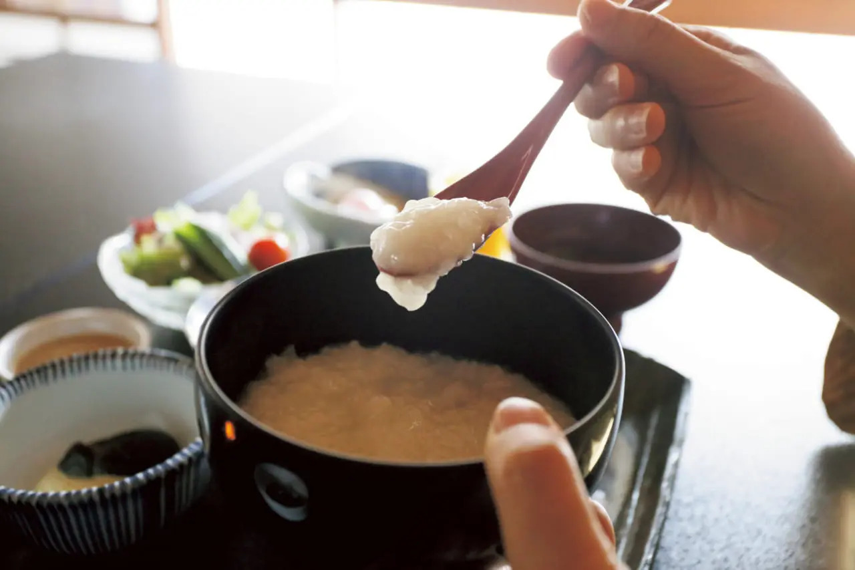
What is the longest measurement of the dark pickled vegetable, in cm? Leave out the unit.
4.8
Which one's further back, the white plate of salad or the white rice porridge lump?
white plate of salad
What's your best estimate of how long the white rice porridge lump is, in cm? Leave out the unit.
5.6
what is distance between the white rice porridge lump at x=431, y=244 and the dark pickled vegetable at x=119, y=454
(Unit: cm) Leave out the unit.
15.4
